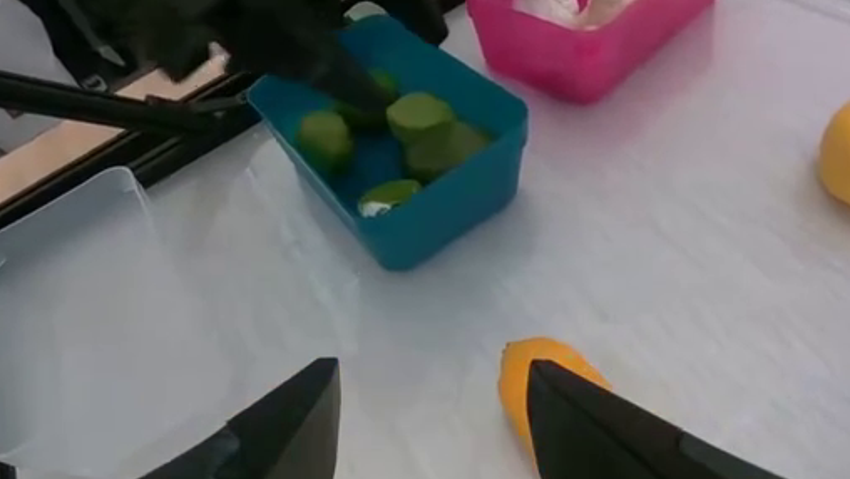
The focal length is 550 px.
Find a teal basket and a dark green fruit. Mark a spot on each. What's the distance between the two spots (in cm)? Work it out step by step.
Teal basket: at (405, 236), depth ≈ 32.4 cm
Dark green fruit: at (323, 136), depth ≈ 39.1 cm
Difference in the image plane ≈ 9.6 cm
Depth difference = 39.1 − 32.4 = 6.7 cm
Straight-line distance = √(difference in the image plane² + depth difference²) = √(9.6² + 6.7²) = 11.7 cm
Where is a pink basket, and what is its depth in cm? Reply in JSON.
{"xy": [573, 62], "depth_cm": 36.8}
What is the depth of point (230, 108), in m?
0.468
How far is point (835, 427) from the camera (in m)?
0.248
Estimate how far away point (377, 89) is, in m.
0.270
